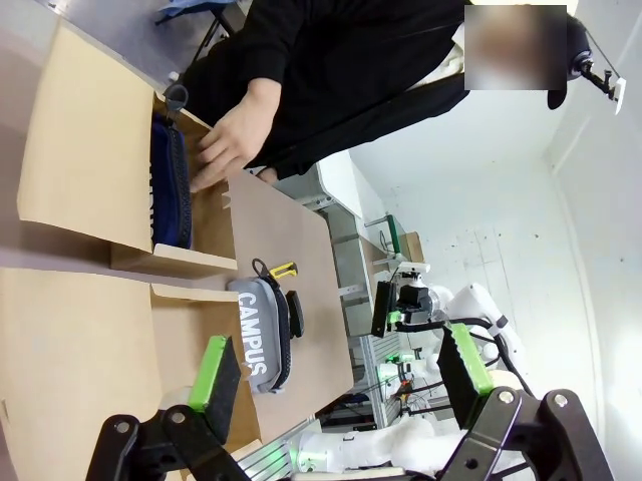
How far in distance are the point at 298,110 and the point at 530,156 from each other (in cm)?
320.9

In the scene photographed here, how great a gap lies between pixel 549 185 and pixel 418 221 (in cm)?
140.1

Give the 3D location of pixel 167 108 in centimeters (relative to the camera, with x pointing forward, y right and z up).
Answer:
(47.2, -22.4, 19.9)

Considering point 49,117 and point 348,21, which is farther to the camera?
point 348,21

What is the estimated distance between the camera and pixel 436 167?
326.6 centimetres

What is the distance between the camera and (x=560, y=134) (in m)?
2.708

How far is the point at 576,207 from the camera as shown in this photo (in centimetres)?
275.5

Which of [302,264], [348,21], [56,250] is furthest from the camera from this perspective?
[302,264]

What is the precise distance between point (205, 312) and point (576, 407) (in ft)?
1.873

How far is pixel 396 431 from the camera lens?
36.87 inches

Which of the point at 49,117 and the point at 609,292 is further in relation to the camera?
the point at 609,292

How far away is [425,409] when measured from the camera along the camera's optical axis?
2409mm

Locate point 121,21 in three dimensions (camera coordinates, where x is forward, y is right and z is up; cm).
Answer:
(145.6, -105.2, 118.6)

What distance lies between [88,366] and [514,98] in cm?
299.4

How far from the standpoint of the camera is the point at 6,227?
0.289m

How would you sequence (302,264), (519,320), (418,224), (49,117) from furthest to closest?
(418,224)
(519,320)
(302,264)
(49,117)

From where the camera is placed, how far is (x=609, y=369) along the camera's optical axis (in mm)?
2398

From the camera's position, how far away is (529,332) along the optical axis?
2909 millimetres

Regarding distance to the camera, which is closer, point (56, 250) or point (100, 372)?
point (100, 372)

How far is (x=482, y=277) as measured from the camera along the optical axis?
10.331ft

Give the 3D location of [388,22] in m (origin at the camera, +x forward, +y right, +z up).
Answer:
(0.629, 0.136, 0.450)

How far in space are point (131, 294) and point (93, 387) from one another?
0.114 m

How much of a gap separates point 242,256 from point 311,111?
355mm
